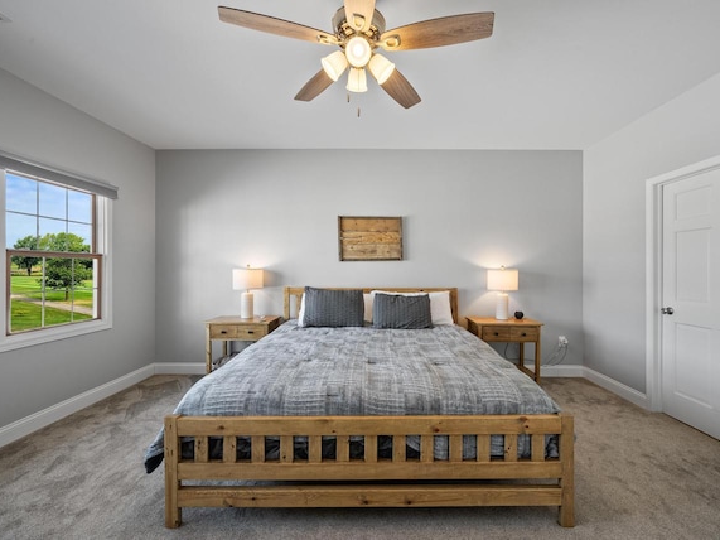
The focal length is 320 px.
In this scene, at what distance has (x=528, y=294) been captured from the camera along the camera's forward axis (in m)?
3.61

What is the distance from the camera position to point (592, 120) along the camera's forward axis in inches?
112

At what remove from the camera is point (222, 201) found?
12.5 feet

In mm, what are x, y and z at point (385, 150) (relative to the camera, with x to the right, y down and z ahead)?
(303, -1375, 3703)

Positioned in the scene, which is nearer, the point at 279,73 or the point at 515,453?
the point at 515,453

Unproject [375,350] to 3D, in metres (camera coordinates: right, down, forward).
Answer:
(0.12, 0.58, 2.31)

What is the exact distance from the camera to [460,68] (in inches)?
85.2

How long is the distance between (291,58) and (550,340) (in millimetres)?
3724

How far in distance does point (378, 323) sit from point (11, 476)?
2.57 meters

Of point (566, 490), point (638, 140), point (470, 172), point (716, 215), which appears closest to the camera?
point (566, 490)

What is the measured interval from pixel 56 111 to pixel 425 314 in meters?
3.54

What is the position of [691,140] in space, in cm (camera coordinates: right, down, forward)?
(255, -99, 233)

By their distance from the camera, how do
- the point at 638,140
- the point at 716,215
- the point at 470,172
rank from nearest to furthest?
the point at 716,215
the point at 638,140
the point at 470,172

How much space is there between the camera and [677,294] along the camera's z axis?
2.51 m

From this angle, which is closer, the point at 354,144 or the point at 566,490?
the point at 566,490

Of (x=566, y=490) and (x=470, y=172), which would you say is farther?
(x=470, y=172)

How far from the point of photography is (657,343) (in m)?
2.66

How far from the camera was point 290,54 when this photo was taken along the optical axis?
6.92ft

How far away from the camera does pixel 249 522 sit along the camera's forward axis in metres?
1.59

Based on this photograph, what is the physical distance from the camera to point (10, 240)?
98.7 inches

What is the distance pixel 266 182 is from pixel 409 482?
10.8 feet

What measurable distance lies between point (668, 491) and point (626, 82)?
8.76 feet

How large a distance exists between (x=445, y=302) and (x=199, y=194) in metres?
3.03
